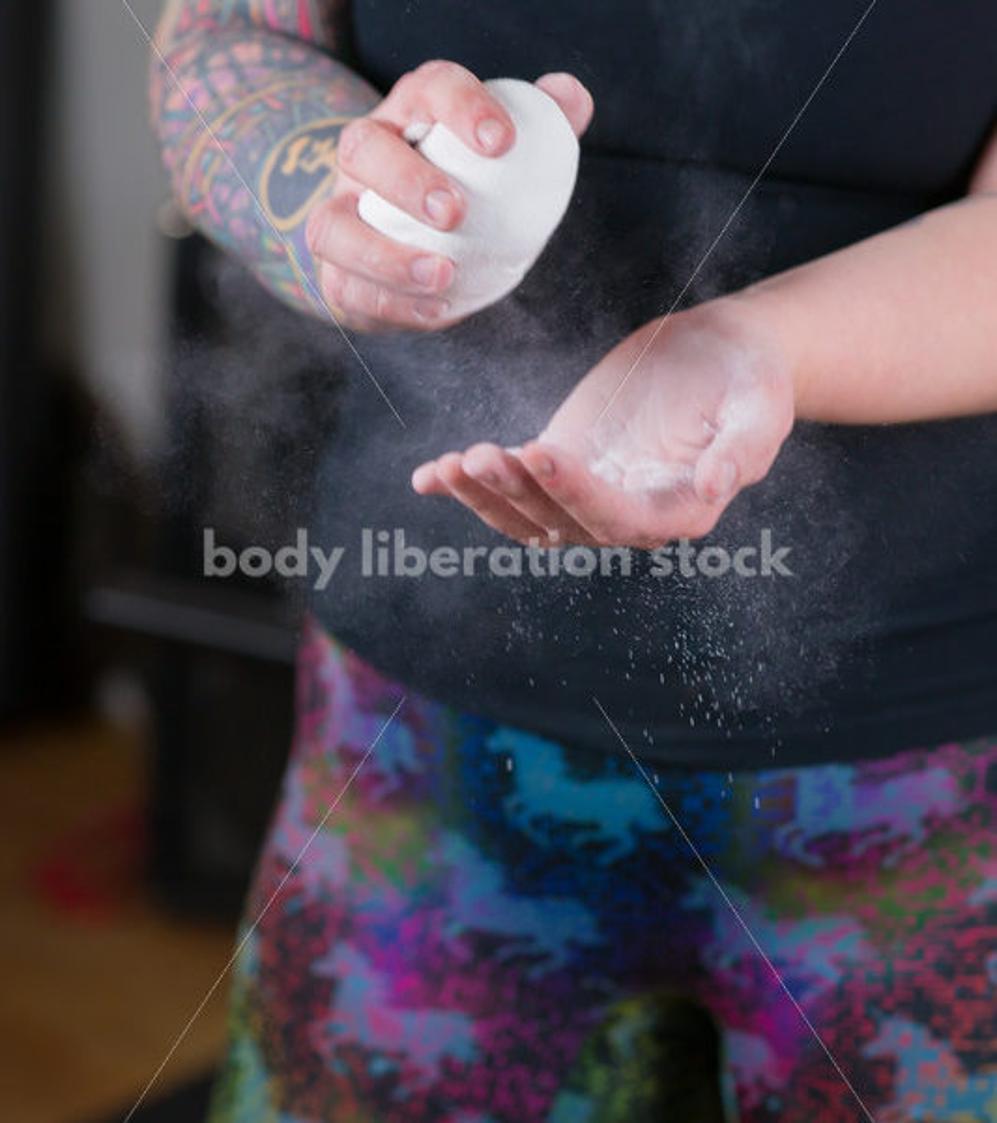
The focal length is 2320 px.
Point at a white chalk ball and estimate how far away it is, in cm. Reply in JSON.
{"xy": [494, 197], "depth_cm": 75.1}
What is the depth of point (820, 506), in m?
0.858
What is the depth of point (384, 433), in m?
0.872
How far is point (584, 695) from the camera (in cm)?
86.7
